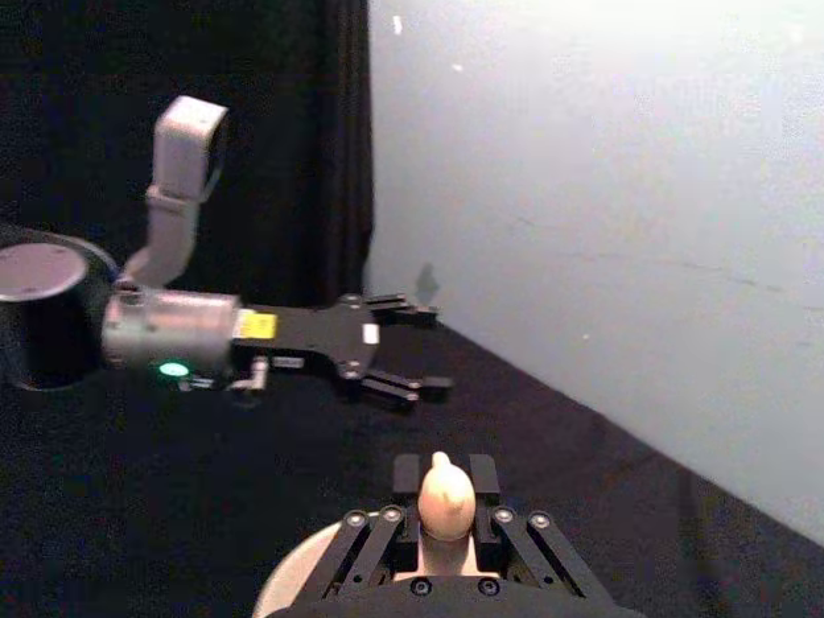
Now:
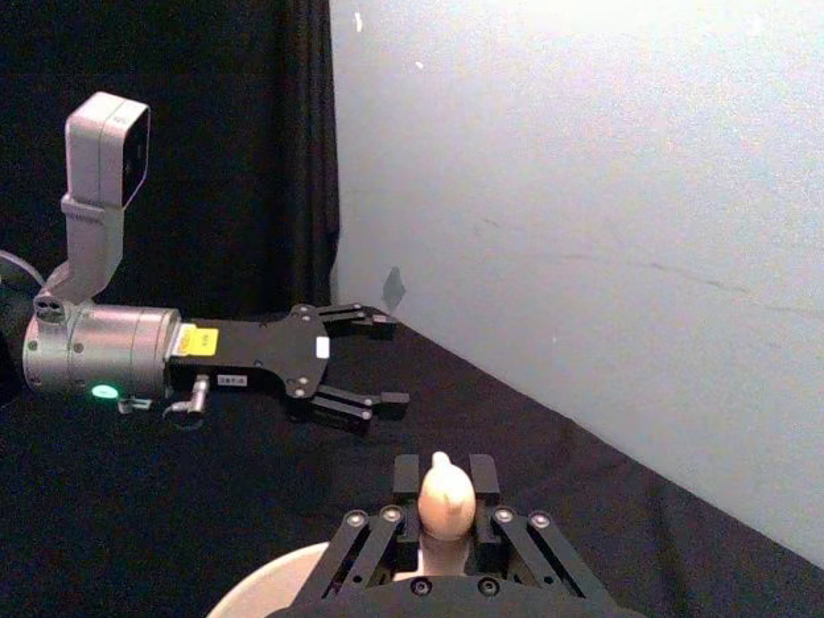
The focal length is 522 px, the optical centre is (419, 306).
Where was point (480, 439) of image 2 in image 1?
[512, 429]
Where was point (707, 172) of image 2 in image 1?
[743, 174]
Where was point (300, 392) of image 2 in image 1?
[351, 374]
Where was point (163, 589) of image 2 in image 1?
[221, 553]
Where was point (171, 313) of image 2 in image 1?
[234, 299]
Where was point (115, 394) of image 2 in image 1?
[184, 371]
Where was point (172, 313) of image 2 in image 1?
[235, 299]
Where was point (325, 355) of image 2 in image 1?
[373, 341]
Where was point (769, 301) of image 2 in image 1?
[803, 301]
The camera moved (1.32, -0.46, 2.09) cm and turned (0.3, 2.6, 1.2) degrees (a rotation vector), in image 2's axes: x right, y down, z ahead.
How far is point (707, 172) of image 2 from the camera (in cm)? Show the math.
Match in image 1: (743, 174)
Lens distortion: small
With the camera's turn undone = (743, 174) rotated by (-0.3, -2.6, -1.2) degrees = (708, 174)
Parallax in y = 174 - 172 = 2 px, too small to triangulate
Estimated depth ~ 40.0 cm
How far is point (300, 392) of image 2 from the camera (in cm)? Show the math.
Match in image 1: (351, 374)
Lens distortion: small
With the camera's turn undone = (351, 374) rotated by (-0.3, -2.6, -1.2) degrees = (328, 379)
Parallax in x = 328 - 300 = 28 px
Pixels from centre = 328 - 419 = -91 px
Depth = (focal length * move right - pixels from centre * move ahead) / parallax = (522 * 1.32 - (-91) * 2.09) / 28 = (689.04 - (-190.19)) / 28 = 879.23 / 28 = 31.4 cm
